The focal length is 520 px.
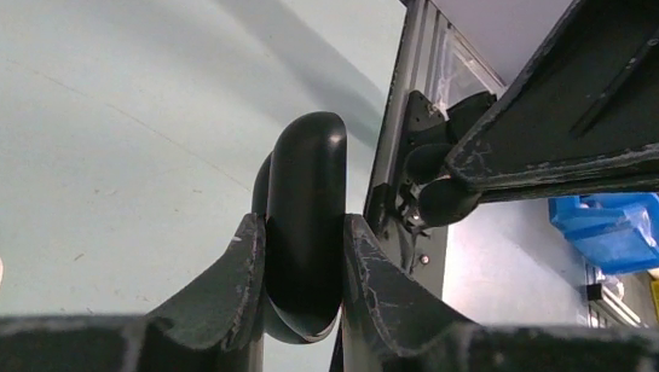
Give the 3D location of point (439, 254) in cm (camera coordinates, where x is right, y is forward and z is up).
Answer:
(13.3, 63.8, -8.2)

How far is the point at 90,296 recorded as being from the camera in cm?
35.7

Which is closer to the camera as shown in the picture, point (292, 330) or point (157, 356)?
point (157, 356)

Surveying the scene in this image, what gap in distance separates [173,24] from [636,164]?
0.427 m

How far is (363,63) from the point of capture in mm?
663

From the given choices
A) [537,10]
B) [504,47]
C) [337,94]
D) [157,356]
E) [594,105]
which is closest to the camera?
[157,356]

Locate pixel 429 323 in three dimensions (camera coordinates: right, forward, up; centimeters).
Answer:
(1.5, 7.8, -2.0)

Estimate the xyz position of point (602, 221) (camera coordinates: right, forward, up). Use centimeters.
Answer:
(43.8, 84.6, -5.6)

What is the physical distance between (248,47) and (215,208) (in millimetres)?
182

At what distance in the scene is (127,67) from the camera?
1.396ft

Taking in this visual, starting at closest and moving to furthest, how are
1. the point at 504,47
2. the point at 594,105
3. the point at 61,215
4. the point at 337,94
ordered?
the point at 594,105 < the point at 61,215 < the point at 337,94 < the point at 504,47

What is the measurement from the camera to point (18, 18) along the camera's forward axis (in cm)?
37.4

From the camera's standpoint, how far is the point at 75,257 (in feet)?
1.171

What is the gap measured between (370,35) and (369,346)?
653 mm

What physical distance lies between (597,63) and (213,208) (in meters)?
0.352

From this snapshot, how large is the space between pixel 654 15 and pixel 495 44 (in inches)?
31.05

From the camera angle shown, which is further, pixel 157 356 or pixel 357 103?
pixel 357 103

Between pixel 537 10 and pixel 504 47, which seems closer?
pixel 537 10

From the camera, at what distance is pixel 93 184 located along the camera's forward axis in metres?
0.380

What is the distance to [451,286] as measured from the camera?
646 mm

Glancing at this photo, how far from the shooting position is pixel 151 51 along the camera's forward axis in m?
0.446

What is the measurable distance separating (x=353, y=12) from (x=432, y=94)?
165 mm

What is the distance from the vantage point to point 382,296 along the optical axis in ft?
0.294
